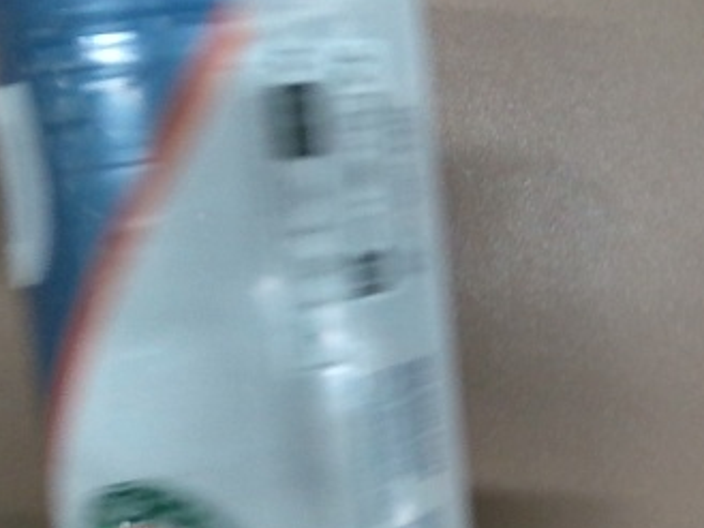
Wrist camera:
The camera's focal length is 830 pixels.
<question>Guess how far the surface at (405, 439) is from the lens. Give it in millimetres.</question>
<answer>It's 116mm away.</answer>
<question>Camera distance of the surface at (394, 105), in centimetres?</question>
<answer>Roughly 12.0cm.</answer>
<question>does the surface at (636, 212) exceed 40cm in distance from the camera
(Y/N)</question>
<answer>N</answer>
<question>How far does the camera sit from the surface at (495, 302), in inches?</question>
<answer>I'd say 7.2in.</answer>
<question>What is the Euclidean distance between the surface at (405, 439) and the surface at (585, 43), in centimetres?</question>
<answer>Estimated: 10.2cm.</answer>
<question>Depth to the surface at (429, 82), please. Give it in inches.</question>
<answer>7.0in from the camera.</answer>
